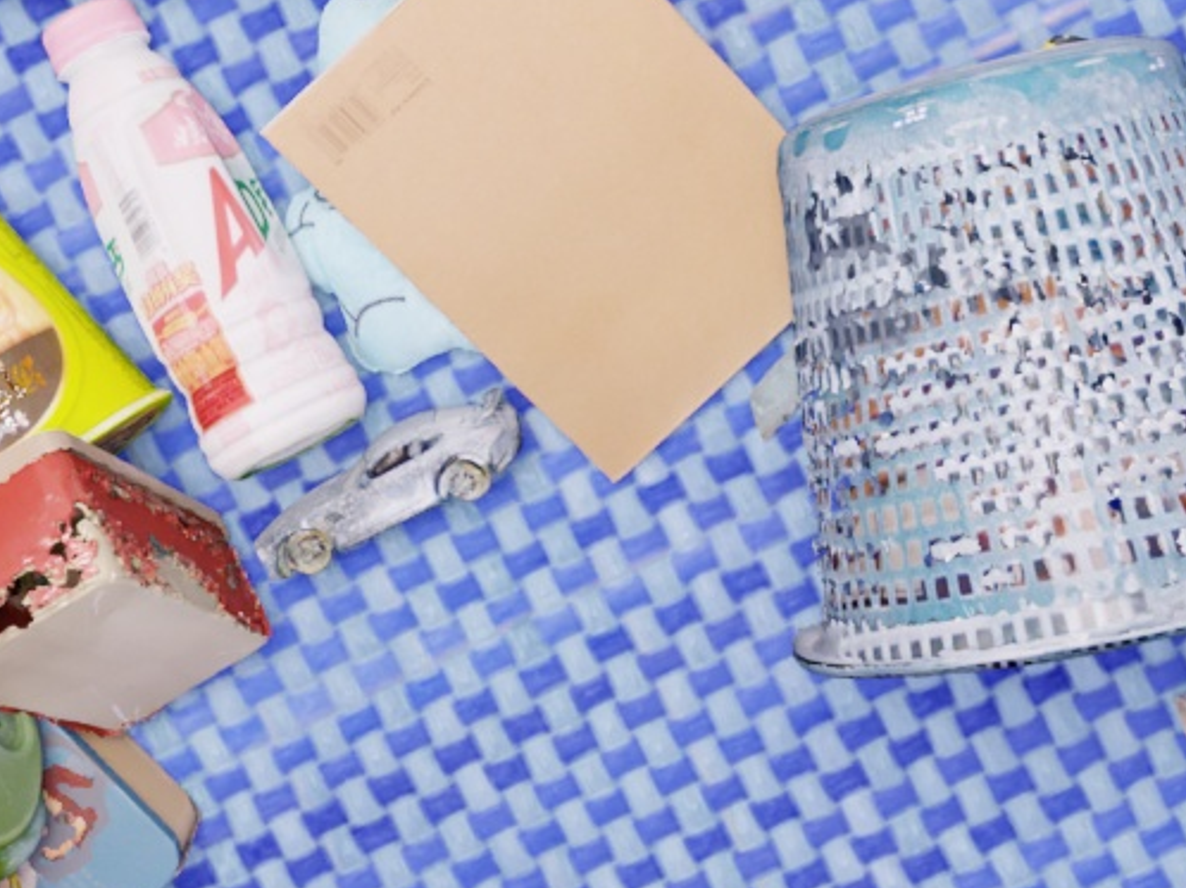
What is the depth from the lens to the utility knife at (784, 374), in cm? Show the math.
Edge pixels: (1057, 35), (755, 426)
Physical size across the line of sight ≈ 20.2 cm
Size in pixels = √((1057 − 755)² + (426 − 35)²) = 494 px
Focal length ≈ 2190 px
Depth = focal length × physical size / size in pixels = 2190 × 20.2 / 494 = 89.6 cm
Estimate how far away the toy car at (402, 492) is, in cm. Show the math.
Edge pixels: (255, 548), (521, 422)
Physical size across the line of sight ≈ 11.9 cm
Size in pixels = √((521 − 255)² + (548 − 422)²) = 294 px
Depth = focal length × physical size / size in pixels = 2190 × 11.9 / 294 = 88.6 cm
